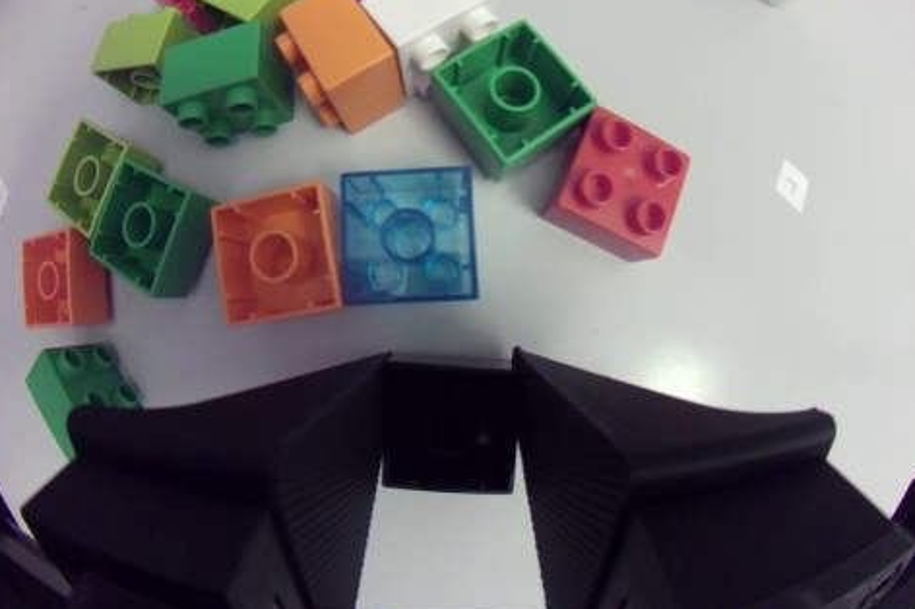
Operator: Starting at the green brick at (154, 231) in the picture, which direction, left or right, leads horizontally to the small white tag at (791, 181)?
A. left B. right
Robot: B.
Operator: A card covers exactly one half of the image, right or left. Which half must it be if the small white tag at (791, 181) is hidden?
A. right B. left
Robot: A.
